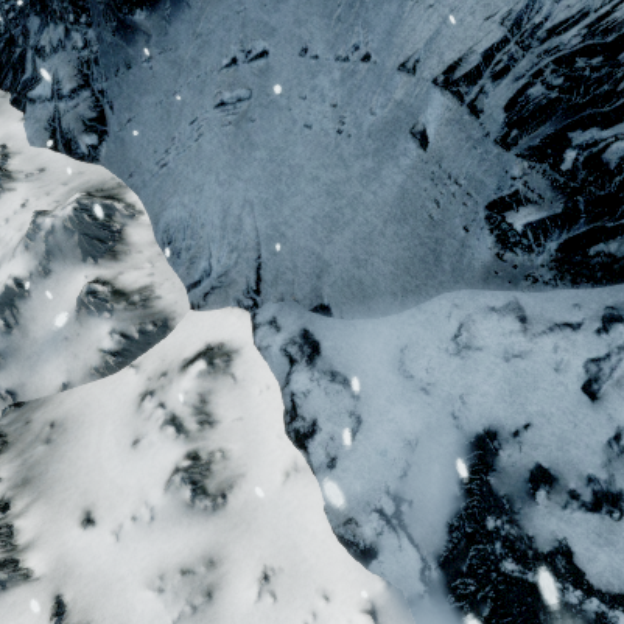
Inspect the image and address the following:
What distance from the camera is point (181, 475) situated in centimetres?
393

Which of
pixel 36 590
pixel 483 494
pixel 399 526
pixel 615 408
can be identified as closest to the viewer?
pixel 615 408

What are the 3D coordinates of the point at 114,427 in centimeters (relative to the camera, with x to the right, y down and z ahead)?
(-160, 92, 447)

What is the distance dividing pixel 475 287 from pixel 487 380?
0.71 meters

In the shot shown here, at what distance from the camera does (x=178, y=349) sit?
467 centimetres

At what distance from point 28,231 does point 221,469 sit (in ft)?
9.59

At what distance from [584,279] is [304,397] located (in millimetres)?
2292

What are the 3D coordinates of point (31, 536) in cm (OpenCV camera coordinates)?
(-200, 160, 410)

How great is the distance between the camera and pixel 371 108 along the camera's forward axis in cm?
404

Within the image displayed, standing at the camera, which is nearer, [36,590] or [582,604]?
[582,604]

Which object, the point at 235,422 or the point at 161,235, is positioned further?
the point at 161,235

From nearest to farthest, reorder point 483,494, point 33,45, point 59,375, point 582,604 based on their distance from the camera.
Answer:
1. point 582,604
2. point 483,494
3. point 59,375
4. point 33,45

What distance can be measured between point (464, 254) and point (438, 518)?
1890 mm

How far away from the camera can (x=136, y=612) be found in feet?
12.2

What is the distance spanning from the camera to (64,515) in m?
4.17

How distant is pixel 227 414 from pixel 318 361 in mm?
835

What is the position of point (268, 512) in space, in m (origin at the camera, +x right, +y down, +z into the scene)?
(-0.29, 1.45, 3.91)

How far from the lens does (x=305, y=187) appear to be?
4.34 meters

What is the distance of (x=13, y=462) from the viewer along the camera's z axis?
4.45m

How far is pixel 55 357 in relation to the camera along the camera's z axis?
16.2ft

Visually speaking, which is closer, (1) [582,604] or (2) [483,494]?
(1) [582,604]

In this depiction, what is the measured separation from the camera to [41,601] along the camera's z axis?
152 inches

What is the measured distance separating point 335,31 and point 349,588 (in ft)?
14.6
